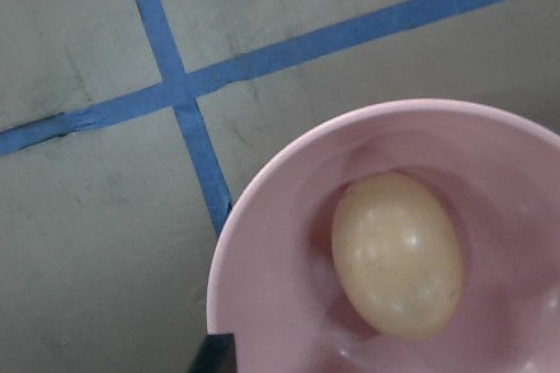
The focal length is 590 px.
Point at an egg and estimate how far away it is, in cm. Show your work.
Pixel: (394, 241)
Edges: (370, 176), (424, 337)
Apparent size = sqrt((424 - 370)^2 + (337 - 176)^2) = 170 px
Real size ≈ 5.7 cm
Distance from the camera = focal length * real size / apparent size = 590 * 5.7 / 170 = 19.8 cm
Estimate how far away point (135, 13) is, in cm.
23.1
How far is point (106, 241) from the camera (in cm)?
24.5
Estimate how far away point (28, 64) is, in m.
0.24
